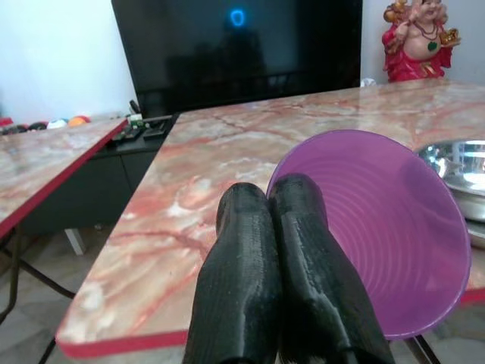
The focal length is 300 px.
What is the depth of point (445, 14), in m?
1.341
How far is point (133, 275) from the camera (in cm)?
31.6
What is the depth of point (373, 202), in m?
0.146
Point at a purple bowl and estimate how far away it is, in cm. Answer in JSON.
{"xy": [386, 228], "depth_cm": 14.4}
